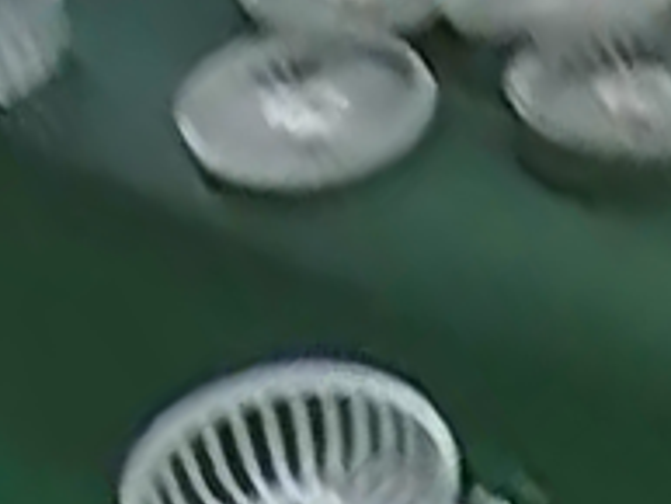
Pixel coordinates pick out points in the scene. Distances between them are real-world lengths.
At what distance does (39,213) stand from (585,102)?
0.246 metres

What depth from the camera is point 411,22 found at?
0.868 meters

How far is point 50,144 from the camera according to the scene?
0.915m

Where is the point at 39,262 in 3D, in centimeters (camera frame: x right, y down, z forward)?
(-12.3, 0.4, 95.1)

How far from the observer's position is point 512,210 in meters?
0.819

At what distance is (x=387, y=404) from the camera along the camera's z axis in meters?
0.662

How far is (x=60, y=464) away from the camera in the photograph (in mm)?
1016

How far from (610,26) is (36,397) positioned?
0.319 m

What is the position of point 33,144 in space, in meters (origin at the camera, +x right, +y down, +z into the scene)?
(-0.121, -0.043, 0.915)

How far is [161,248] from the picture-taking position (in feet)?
3.080

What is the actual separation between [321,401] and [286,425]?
0.041 ft

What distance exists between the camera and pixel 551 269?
2.661 feet

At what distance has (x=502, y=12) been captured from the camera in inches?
33.69

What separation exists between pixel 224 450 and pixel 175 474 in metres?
0.016

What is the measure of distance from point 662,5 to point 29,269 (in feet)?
0.948

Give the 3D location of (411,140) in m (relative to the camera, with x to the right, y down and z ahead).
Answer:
(0.028, -0.040, 0.828)

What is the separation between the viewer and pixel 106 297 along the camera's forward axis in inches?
37.60
